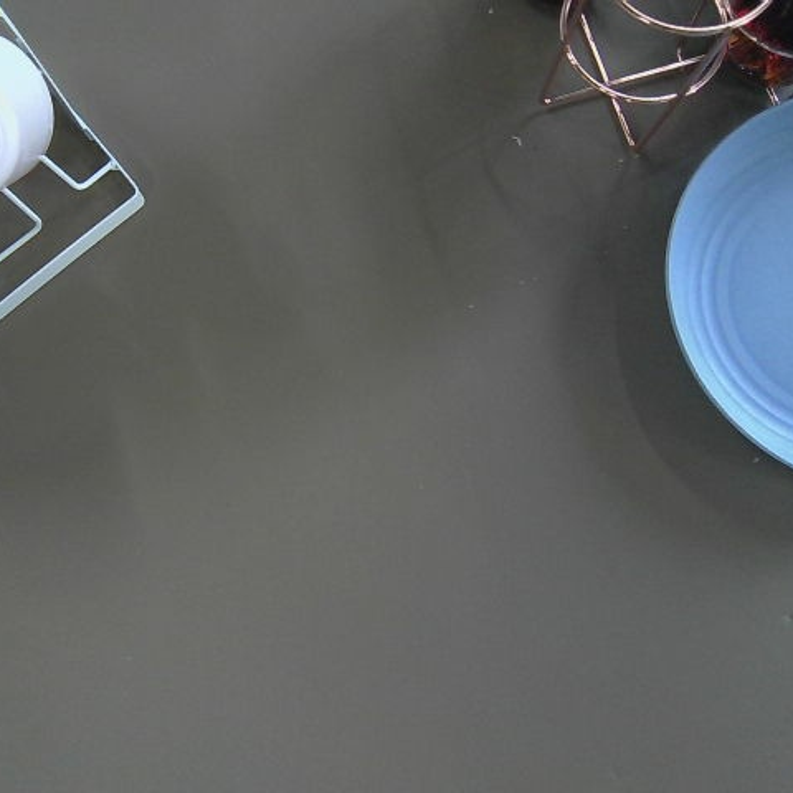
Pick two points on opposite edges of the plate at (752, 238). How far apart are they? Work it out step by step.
True size: about 17.7 cm
Opposite edges: (750, 119), (750, 438)
Size in pixels = 438 - 119 = 319 px
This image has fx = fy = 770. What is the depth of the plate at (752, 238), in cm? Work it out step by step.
Distance = focal length * true size / size in pixels = 770 * 17.7 / 319 = 42.7 cm
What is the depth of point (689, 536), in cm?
41.7
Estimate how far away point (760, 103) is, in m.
0.45
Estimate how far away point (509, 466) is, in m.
0.43
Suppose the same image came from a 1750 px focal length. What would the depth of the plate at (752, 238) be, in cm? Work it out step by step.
Distance = focal length * true size / size in pixels = 1750 * 17.7 / 319 = 97.1 cm
